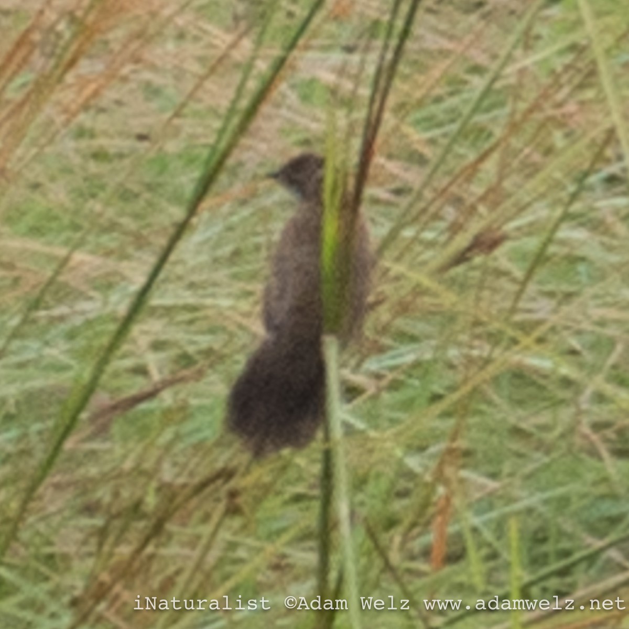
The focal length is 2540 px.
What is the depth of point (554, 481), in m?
1.77
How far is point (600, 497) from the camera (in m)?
1.79
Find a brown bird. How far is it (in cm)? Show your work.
Location: (295, 324)
Endpoints: (270, 452), (323, 160)
Apparent size = sqrt((323 - 270)^2 + (452 - 160)^2) = 297 px
Physical size: about 14.5 cm
Distance from the camera = focal length * physical size / apparent size = 2540 * 14.5 / 297 = 124.0 cm
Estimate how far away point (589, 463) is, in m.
1.80
